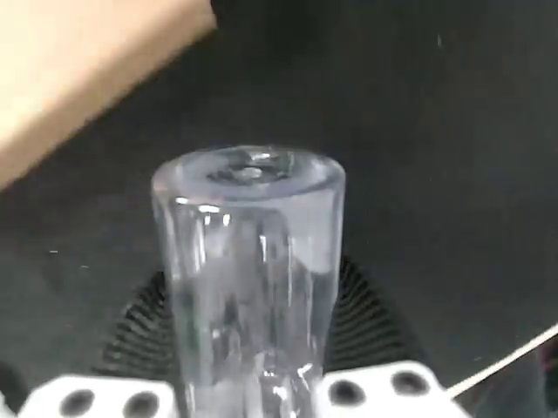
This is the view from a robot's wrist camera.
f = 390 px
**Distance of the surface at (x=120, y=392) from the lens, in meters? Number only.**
0.076

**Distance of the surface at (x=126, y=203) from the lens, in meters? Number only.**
0.178

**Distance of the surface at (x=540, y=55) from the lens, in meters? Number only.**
0.168

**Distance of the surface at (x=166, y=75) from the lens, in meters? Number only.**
0.165

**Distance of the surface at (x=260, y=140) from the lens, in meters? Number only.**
0.173

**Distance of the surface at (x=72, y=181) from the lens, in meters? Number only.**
0.174

